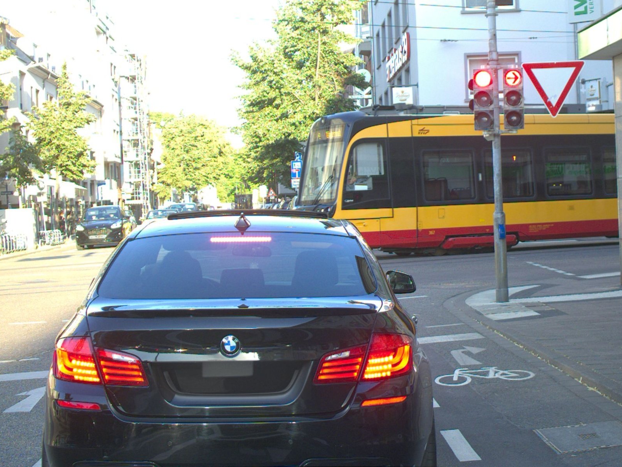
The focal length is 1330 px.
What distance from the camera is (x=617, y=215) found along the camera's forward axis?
33.0m

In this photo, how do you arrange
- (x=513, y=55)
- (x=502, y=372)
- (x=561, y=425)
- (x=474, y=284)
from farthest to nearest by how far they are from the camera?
(x=513, y=55) → (x=474, y=284) → (x=502, y=372) → (x=561, y=425)

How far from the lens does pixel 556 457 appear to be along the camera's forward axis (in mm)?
7791

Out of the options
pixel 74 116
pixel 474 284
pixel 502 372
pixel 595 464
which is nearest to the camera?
pixel 595 464

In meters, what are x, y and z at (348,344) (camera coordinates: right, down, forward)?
(0.16, 0.47, 5.64)

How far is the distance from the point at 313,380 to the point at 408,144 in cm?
2508

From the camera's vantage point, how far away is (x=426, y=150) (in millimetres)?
30627

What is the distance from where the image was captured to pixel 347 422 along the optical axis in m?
5.60

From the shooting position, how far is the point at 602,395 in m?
9.76

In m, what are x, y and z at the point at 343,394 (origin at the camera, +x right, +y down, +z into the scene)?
(0.13, 0.66, 5.55)

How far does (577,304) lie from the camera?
17.1 metres

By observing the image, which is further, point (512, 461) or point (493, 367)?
point (493, 367)

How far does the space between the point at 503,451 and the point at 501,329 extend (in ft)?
22.3

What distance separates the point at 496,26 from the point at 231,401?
1665 inches

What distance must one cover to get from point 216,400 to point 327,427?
48 centimetres

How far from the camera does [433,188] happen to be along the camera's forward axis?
1199 inches

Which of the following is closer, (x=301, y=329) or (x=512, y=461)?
(x=301, y=329)

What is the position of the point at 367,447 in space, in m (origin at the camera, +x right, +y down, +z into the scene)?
(0.24, 0.89, 5.56)

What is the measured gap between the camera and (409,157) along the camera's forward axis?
3056 cm

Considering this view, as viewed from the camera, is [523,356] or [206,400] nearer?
[206,400]

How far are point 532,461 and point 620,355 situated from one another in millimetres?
4139

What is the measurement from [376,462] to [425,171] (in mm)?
25183

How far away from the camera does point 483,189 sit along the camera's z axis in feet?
110
